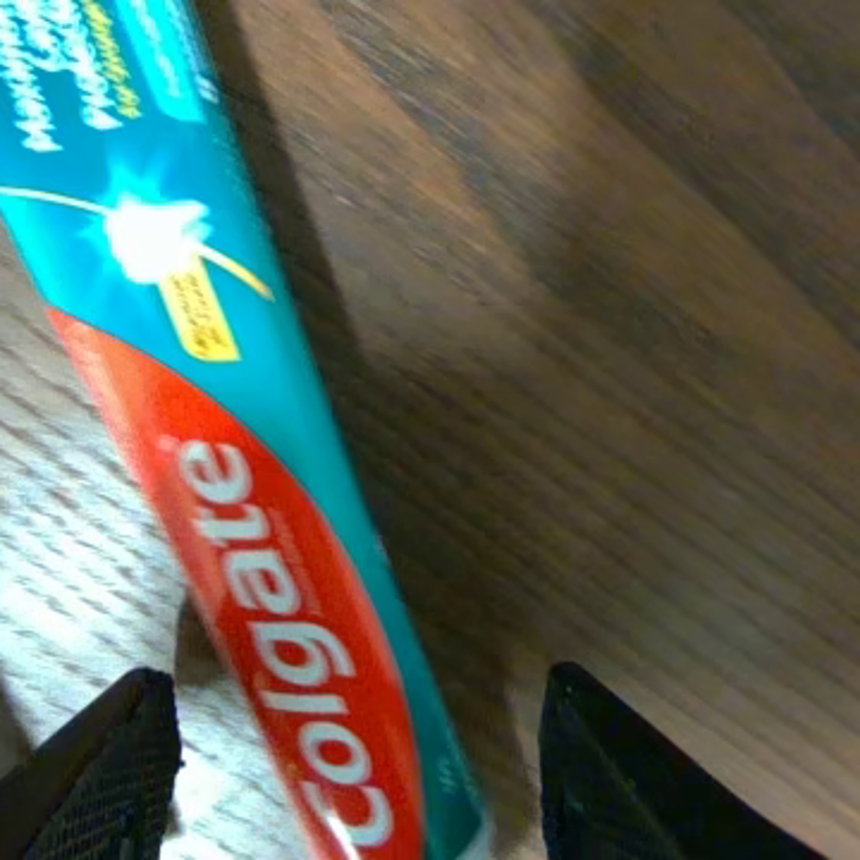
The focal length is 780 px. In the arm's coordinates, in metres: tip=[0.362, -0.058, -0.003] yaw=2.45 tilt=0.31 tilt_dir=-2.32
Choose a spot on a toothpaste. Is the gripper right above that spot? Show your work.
Toothpaste: at (75, 80)
Where the gripper would land: (331, 706)
Error right in the picture ≈ -0.027 m
Error up in the picture ≈ 0.071 m
Picture right, in the arm's axes = (cos(yaw), sin(yaw)) = (cos(2.45), sin(2.45)) = (-0.770, 0.638)
Picture up, in the arm's axes = (-sin(yaw), cos(yaw)) = (-0.638, -0.770)
Move = error right × picture right + error up × picture up = -0.027 × (-0.770, 0.638) + 0.071 × (-0.638, -0.770) = (-0.025, -0.072) m
Goal = tip + move = (0.362, -0.058) + (-0.025, -0.072) = (0.337, -0.130) m
Distance to move = √((-0.025)² + (-0.072)²) = 0.076 m
Lined up (within 0.02 m)? 0.076 ≥ 0.02, so no
